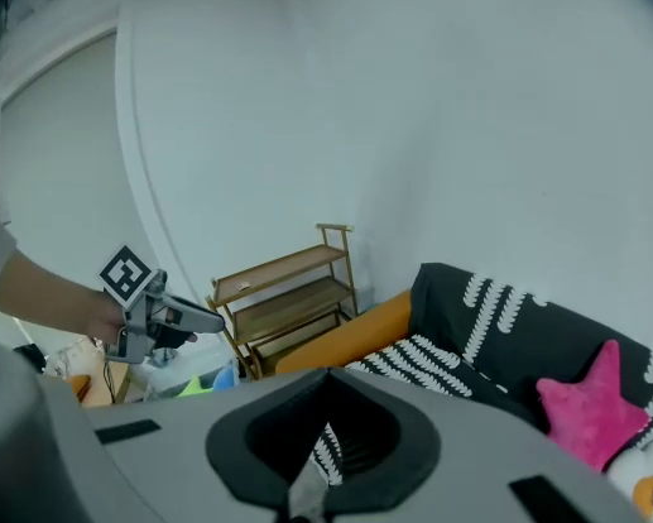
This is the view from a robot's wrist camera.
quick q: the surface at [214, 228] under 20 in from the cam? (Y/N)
N
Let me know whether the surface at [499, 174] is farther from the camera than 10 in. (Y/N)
Y
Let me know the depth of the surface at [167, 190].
Close to 39.2 in.
